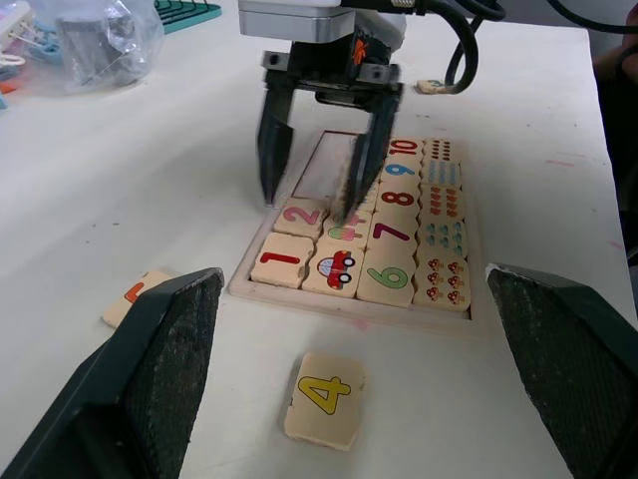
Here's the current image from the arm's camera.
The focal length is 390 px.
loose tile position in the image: x=326, y=396
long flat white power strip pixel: No long flat white power strip in view.
